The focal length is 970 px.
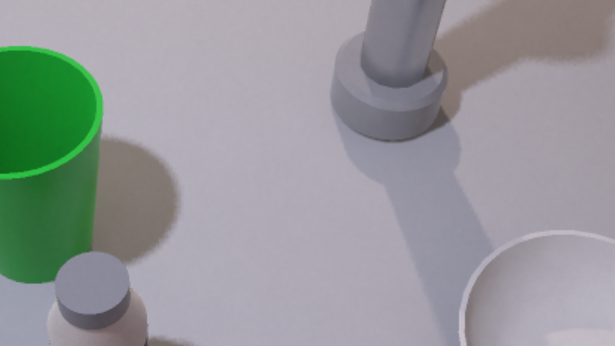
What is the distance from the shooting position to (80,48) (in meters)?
0.625

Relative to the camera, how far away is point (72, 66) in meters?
0.471

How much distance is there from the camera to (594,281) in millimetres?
537

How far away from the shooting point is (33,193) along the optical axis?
1.447 feet

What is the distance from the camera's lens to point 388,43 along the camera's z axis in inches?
21.95

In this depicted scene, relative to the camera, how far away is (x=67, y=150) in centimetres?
51.6
